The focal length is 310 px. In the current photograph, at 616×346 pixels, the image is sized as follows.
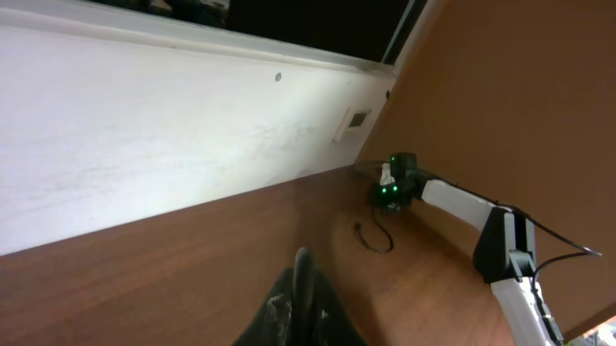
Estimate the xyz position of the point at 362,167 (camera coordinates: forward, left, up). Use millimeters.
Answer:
(1259, -216, 24)

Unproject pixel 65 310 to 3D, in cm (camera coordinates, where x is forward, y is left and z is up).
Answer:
(46.0, 36.1, -20.5)

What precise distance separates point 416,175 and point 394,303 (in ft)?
1.012

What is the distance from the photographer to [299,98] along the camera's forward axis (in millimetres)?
772

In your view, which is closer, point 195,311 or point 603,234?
point 195,311

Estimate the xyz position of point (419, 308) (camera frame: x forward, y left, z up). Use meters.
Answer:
(0.739, -0.263, -0.323)

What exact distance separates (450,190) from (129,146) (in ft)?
2.064

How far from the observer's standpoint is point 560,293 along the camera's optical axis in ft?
2.885

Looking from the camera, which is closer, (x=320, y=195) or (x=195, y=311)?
(x=195, y=311)

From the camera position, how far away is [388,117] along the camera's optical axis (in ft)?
3.778

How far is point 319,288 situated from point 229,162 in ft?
2.241

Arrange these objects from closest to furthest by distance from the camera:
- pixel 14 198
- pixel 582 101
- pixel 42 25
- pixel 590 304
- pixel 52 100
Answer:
pixel 42 25
pixel 52 100
pixel 14 198
pixel 582 101
pixel 590 304

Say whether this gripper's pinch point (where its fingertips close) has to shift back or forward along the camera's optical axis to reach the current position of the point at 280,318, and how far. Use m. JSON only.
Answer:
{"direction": "back", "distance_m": 0.028}

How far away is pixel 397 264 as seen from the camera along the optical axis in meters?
0.846

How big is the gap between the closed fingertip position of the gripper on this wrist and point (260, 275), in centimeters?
58.7

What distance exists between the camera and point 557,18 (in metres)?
0.784

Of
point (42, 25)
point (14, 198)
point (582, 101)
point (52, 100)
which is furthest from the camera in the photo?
point (582, 101)

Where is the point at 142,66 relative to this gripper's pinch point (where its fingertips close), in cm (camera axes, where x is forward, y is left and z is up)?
(36.9, 24.7, 19.4)

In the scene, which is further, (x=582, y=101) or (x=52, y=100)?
(x=582, y=101)

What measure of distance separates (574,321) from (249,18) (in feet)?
3.789

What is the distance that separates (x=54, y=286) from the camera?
0.480 metres

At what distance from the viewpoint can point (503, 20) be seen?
86.0cm

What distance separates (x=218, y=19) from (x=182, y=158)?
10.74 inches

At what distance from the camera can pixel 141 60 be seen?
1.501 ft

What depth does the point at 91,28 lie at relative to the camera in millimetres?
395

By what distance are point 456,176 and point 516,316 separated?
0.574 metres

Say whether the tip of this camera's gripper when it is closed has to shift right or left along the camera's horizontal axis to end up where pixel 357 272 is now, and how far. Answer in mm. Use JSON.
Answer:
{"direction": "right", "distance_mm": 121}
